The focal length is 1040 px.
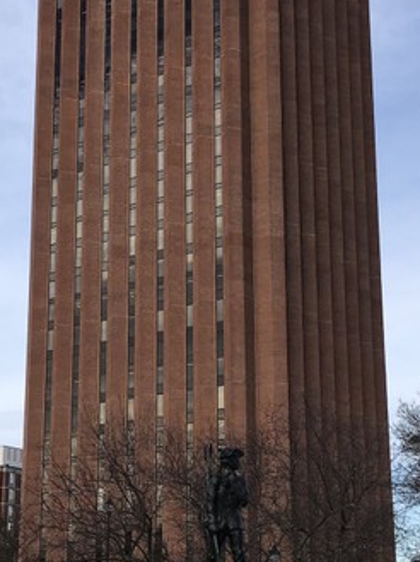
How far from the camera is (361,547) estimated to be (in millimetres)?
34628

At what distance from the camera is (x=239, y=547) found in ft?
64.1

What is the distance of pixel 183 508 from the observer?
43.8m

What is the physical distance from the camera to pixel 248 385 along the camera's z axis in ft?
251

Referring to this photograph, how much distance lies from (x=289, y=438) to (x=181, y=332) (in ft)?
125

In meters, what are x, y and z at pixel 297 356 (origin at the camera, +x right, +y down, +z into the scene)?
(6.76, 5.83, 79.22)

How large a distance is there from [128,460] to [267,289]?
3891 centimetres

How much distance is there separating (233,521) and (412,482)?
12455 mm

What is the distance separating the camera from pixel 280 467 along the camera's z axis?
38669 mm

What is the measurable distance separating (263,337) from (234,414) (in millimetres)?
6437

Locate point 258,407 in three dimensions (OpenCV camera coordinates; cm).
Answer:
(350, 911, 7382)

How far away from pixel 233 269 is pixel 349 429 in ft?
114

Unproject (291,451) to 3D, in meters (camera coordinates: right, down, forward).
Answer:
(3.22, 6.80, 40.74)

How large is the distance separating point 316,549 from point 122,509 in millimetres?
7281

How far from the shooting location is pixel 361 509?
34.6m

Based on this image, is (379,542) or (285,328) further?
(285,328)

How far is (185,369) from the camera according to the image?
3104 inches

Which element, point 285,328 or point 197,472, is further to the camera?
point 285,328

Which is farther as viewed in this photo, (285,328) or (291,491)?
(285,328)

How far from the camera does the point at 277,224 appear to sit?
262ft

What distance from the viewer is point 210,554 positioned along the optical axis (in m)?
19.7
